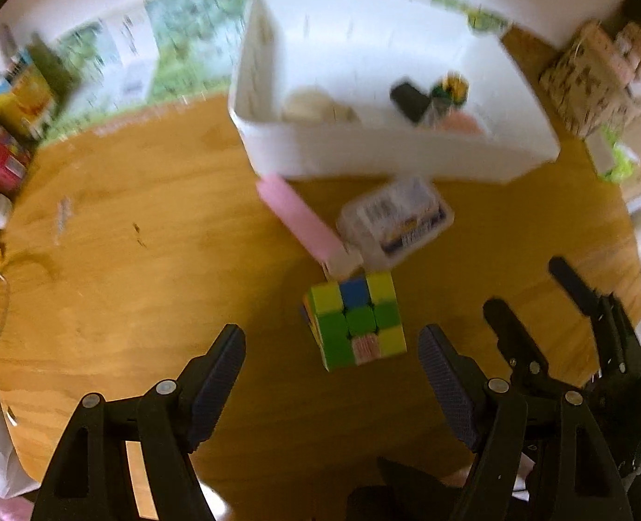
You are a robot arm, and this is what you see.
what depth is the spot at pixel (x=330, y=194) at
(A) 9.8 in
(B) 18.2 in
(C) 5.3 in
A
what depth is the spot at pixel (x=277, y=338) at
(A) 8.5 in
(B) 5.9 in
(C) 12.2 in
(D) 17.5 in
A
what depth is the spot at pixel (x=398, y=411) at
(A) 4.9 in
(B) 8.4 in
B
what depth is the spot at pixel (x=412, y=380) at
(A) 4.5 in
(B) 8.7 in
B
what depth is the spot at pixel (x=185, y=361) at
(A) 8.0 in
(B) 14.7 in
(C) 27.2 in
A
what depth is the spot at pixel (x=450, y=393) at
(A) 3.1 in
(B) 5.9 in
A
